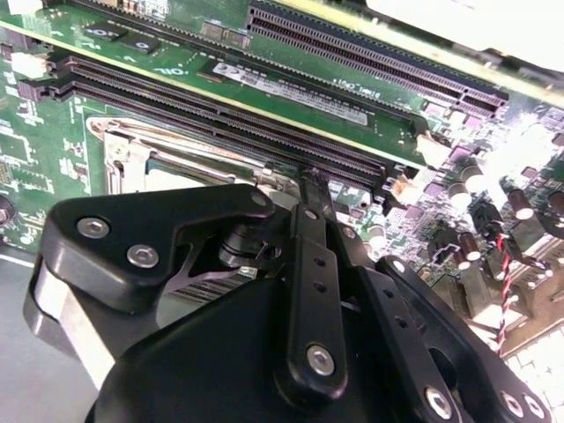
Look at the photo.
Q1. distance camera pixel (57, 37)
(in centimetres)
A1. 10.0 centimetres.

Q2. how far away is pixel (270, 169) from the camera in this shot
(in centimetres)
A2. 15.7 centimetres.

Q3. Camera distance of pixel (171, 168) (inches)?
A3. 6.3 inches.

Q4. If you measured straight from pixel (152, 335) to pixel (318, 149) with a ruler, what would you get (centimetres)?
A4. 9.9 centimetres.

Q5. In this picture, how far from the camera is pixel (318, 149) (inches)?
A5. 5.6 inches.

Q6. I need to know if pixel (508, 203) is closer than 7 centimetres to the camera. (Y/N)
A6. N.

